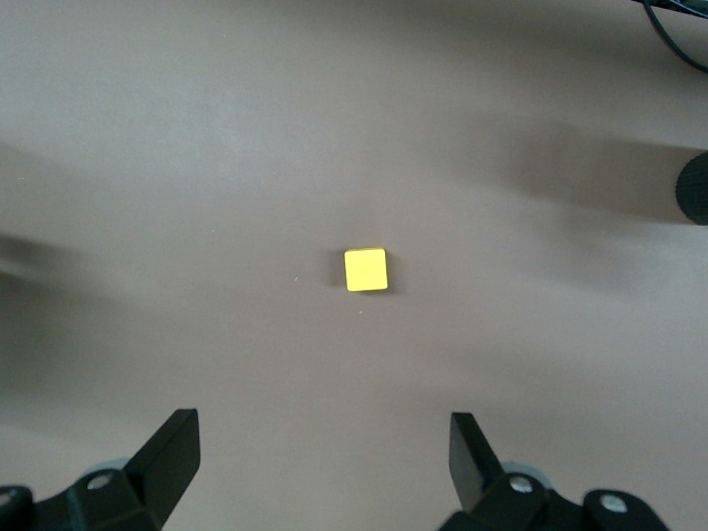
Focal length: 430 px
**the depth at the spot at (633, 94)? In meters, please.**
About 0.535 m.

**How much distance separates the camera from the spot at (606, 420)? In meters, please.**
About 0.579 m.

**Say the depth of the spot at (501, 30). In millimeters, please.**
About 534 mm.

